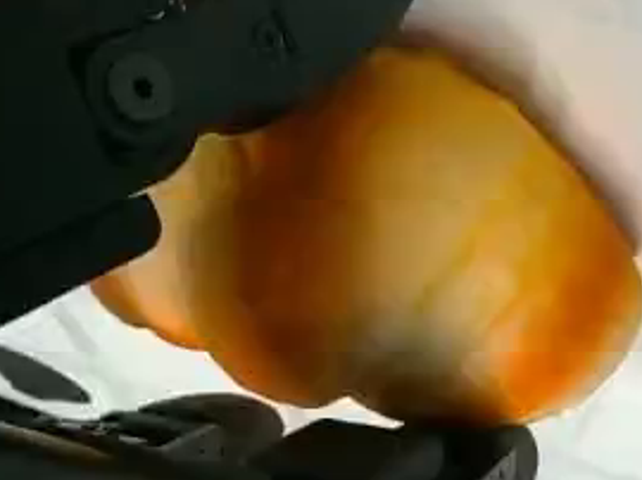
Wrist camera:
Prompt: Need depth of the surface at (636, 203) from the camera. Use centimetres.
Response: 14.7

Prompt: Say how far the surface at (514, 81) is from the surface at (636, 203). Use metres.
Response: 0.030

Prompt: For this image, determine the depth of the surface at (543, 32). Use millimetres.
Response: 126

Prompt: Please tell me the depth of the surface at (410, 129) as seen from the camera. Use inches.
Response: 4.5

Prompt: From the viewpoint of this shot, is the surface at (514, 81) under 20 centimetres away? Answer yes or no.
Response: Yes

